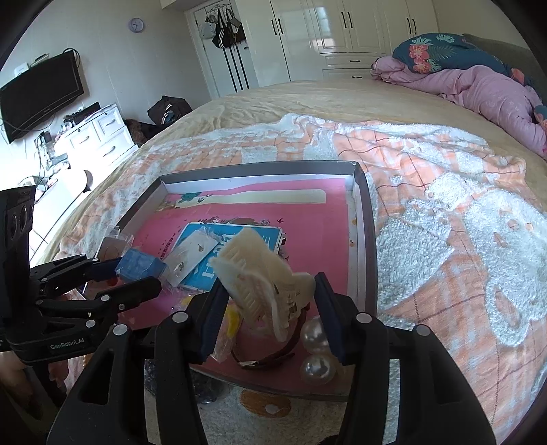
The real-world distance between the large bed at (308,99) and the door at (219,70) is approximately 283.8 cm.
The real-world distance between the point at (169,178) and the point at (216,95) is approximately 336.8 cm.
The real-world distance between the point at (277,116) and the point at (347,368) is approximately 61.9 cm.
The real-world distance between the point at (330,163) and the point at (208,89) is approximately 351.6 cm.
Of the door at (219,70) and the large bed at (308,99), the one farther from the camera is the door.
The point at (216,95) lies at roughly 287.9 cm from the camera.
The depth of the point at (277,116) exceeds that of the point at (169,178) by 25.4 cm.
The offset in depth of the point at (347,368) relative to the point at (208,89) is -270.1 cm.
